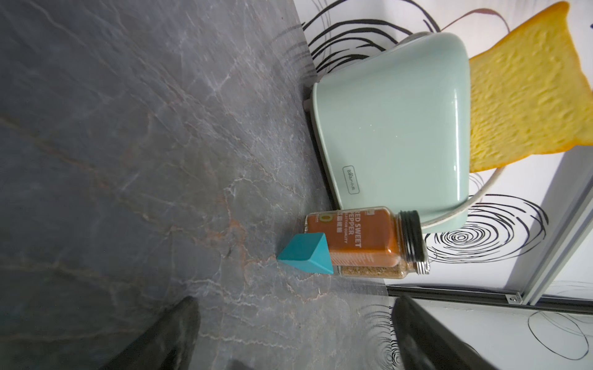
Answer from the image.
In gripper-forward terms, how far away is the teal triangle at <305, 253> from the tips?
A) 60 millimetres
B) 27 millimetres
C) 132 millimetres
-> A
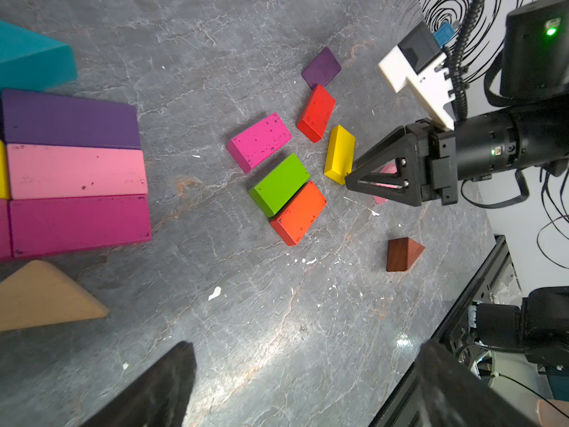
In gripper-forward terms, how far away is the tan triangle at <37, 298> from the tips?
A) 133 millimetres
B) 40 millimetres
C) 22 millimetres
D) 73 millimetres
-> C
